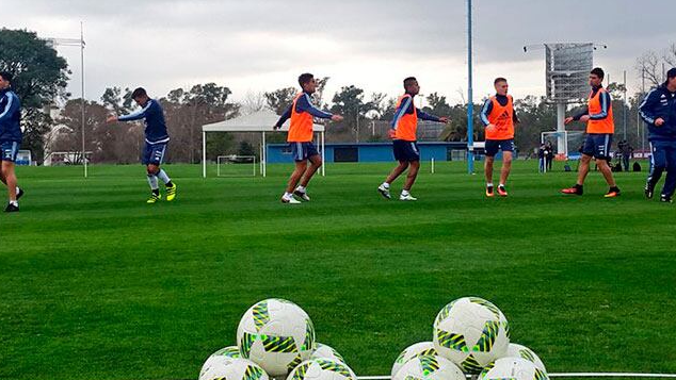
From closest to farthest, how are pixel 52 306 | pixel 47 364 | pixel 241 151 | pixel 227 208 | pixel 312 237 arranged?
pixel 47 364
pixel 52 306
pixel 312 237
pixel 227 208
pixel 241 151

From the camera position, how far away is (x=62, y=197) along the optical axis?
22.1 m

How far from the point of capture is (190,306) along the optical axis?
7.45 meters

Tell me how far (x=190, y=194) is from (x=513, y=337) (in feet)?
56.8

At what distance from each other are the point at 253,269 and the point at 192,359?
142 inches

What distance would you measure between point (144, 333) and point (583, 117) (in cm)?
1469

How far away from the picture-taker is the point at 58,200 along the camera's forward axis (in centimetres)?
2081

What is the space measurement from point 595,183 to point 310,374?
23.3m

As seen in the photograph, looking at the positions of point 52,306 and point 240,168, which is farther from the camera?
point 240,168

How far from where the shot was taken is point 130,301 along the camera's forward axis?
25.2 feet

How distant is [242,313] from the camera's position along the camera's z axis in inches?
278

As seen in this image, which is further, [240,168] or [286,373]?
[240,168]

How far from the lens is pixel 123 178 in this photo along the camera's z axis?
38.7 metres

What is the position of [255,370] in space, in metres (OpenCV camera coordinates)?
(-0.38, 0.84, 4.47)

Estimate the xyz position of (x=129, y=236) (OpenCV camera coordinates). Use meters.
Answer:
(-2.69, 0.61, 12.47)

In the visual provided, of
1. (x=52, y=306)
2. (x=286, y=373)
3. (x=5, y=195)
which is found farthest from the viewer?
(x=5, y=195)

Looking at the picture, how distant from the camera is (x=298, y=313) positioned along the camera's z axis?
4.81 metres

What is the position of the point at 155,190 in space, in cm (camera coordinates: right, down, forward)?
(-375, 0, 1981)

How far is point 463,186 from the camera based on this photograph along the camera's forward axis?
2543 cm

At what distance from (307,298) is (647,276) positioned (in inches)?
127

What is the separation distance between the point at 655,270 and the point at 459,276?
6.22 feet

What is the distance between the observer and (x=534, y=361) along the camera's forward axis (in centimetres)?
455

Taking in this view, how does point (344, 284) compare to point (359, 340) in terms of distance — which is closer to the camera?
point (359, 340)
